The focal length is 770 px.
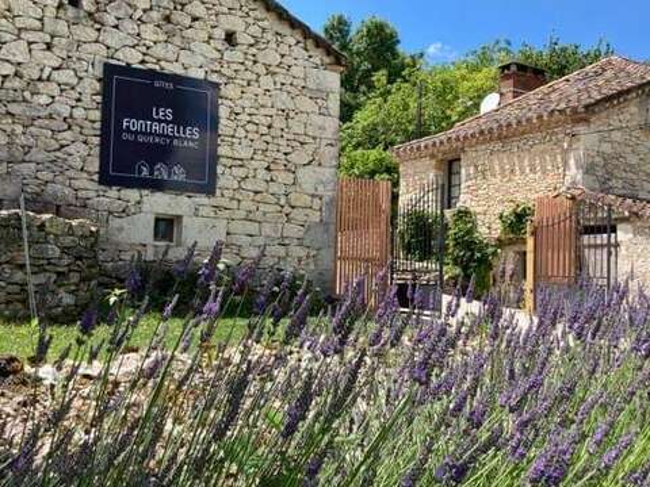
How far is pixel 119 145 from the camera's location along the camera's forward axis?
10764 millimetres

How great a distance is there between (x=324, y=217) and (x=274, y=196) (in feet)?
3.02

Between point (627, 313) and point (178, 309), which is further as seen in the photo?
point (178, 309)

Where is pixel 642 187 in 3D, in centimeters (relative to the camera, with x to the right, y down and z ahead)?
(682, -121, 1638)

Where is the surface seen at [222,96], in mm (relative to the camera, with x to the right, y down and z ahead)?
(-1532, -2205, 11626)

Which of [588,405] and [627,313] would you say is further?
[627,313]

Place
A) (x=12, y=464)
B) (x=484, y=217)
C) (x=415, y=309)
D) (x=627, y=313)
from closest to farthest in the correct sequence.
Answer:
(x=12, y=464)
(x=415, y=309)
(x=627, y=313)
(x=484, y=217)

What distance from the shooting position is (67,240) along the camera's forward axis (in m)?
9.55

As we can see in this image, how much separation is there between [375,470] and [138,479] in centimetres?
52

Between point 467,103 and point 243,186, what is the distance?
2133 cm

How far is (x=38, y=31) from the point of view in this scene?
10.3 m

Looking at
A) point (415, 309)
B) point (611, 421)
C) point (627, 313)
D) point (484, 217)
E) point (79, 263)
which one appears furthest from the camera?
point (484, 217)

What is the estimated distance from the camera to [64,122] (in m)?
10.4

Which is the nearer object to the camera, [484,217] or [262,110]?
[262,110]

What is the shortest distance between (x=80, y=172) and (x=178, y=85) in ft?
6.20

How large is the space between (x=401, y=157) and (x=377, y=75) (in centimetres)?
1537

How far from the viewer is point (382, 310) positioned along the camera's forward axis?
8.19 feet

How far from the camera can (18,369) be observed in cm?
446

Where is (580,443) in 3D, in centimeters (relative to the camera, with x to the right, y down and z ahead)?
(75, 59, 226)

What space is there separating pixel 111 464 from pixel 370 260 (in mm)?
10750

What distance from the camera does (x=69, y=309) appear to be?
9.50 metres

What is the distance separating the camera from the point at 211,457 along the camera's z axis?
1.79m

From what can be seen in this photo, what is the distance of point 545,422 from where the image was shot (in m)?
2.28
